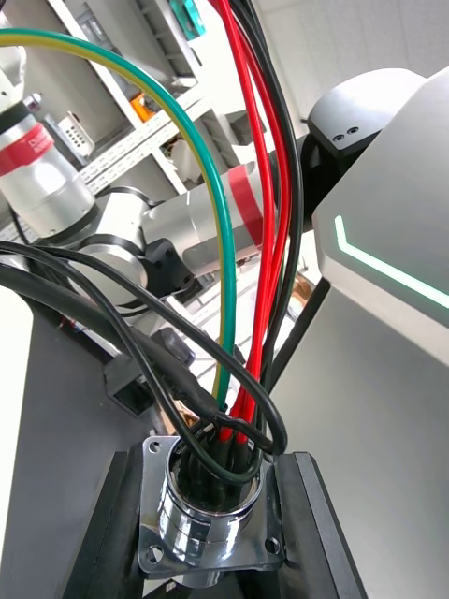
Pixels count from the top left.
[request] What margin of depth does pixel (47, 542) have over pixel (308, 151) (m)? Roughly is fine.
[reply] About 1.1 m
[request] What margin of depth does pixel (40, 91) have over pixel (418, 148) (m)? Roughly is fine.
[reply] About 2.0 m
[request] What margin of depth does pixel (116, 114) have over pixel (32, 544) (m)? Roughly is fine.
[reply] About 1.0 m
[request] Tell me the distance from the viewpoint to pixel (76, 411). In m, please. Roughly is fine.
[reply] About 2.1 m
